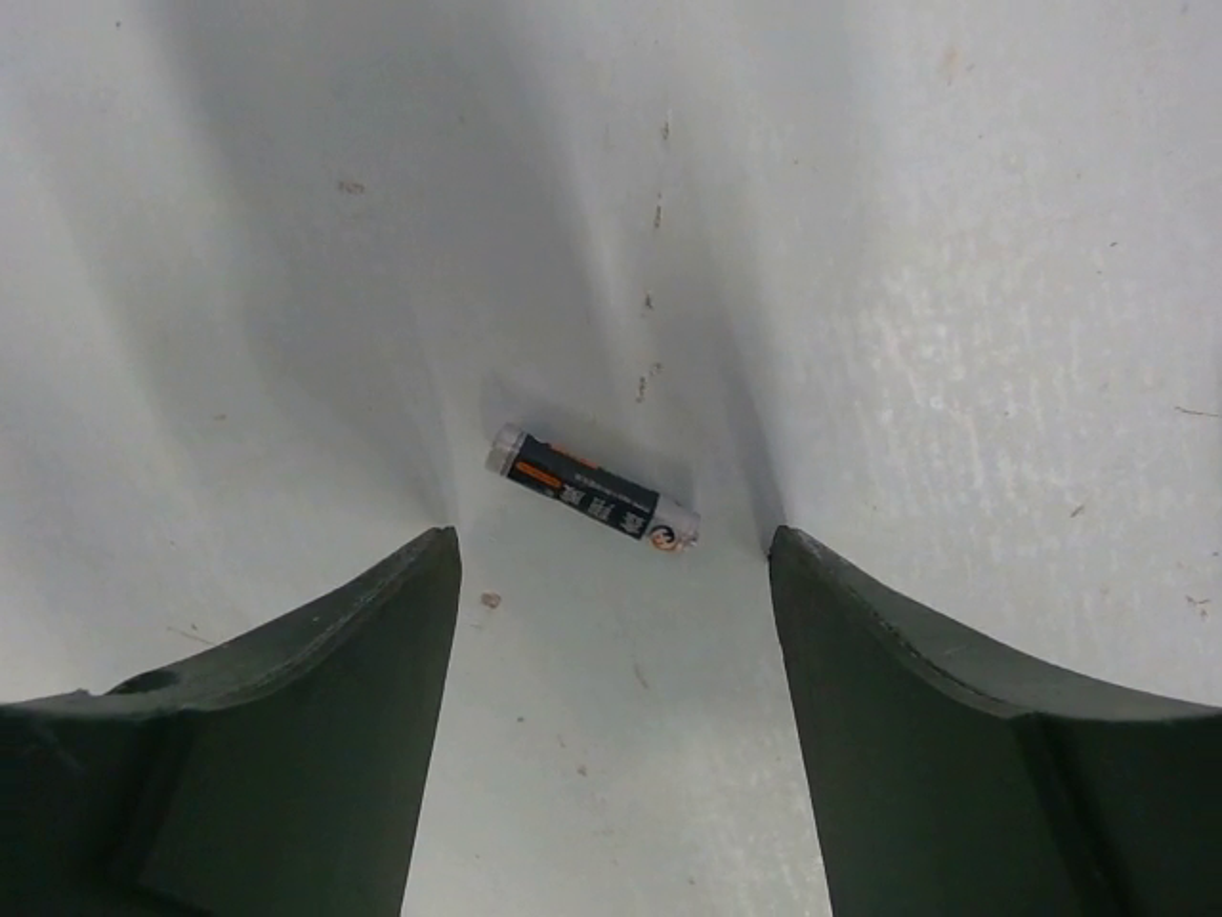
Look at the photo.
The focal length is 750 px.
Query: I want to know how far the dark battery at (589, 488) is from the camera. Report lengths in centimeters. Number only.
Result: 14.8
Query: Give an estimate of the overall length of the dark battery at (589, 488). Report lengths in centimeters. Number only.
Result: 4.6
